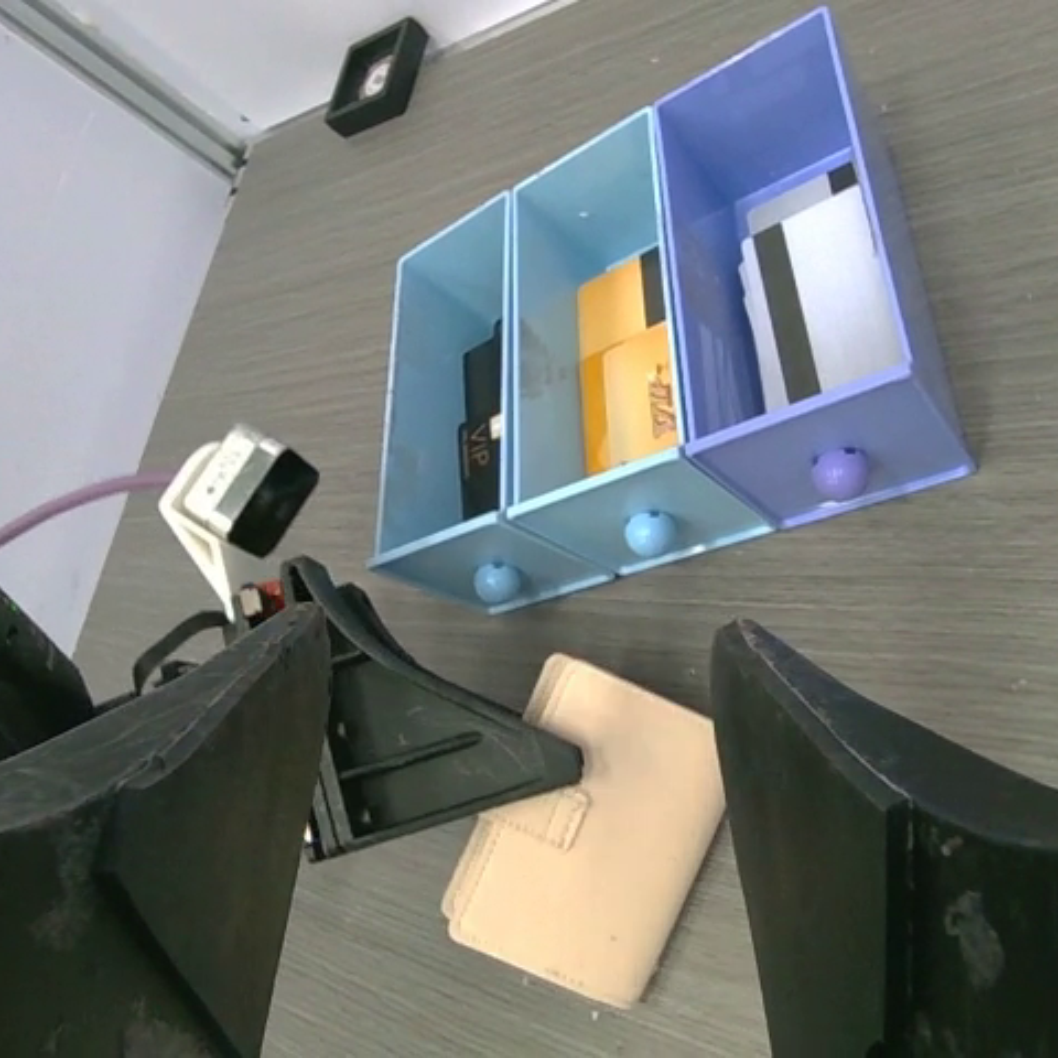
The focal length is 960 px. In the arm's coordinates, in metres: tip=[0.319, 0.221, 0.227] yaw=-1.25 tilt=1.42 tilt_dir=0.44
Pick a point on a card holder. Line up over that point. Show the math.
Card holder: at (600, 849)
Spot straight below the gripper: (951, 841)
Error right in the image ≈ -0.105 m
Error up in the image ≈ 0.003 m
Image right, in the arm's axes = (cos(yaw), sin(yaw)) = (cos(-1.25), sin(-1.25)) = (0.315, -0.949)
Image up, in the arm's axes = (-sin(yaw), cos(yaw)) = (0.949, 0.315)
Move = error right · image right + error up · image up = -0.105 · (0.315, -0.949) + 0.003 · (0.949, 0.315) = (-0.030, 0.101) m
Target = tip + move = (0.319, 0.221) + (-0.030, 0.101) = (0.289, 0.322) m
Distance to move = √((-0.030)² + 0.101²) = 0.105 m
Lined up to begin with (within 0.02 m)? 0.105 ≥ 0.02, so no
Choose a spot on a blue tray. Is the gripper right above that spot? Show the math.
Blue tray: at (907, 406)
Spot straight below the gripper: (951, 841)
Error right in the image ≈ 0.029 m (measured in the arm's xy plane; from this camera angle, the point appears left of the landing spot)
Error up in the image ≈ 0.116 m
Image right, in the arm's axes = (cos(yaw), sin(yaw)) = (cos(-1.25), sin(-1.25)) = (0.315, -0.949)
Image up, in the arm's axes = (-sin(yaw), cos(yaw)) = (0.949, 0.315)
Move = error right · image right + error up · image up = 0.029 · (0.315, -0.949) + 0.116 · (0.949, 0.315) = (0.119, 0.009) m
Target = tip + move = (0.319, 0.221) + (0.119, 0.009) = (0.438, 0.230) m
Distance to move = √(0.119² + 0.009²) = 0.119 m
Lined up (within 0.02 m)? 0.119 ≥ 0.02, so no
